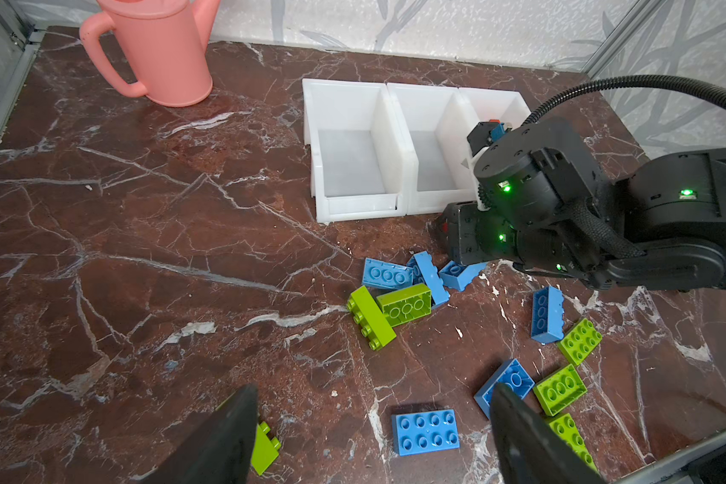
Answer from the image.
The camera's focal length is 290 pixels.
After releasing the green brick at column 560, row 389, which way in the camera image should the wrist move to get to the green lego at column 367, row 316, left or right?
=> left
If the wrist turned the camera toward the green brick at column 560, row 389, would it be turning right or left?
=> right
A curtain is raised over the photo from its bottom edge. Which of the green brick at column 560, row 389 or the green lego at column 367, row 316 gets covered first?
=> the green brick
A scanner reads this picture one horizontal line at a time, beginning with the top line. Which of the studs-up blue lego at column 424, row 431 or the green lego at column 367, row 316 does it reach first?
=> the green lego
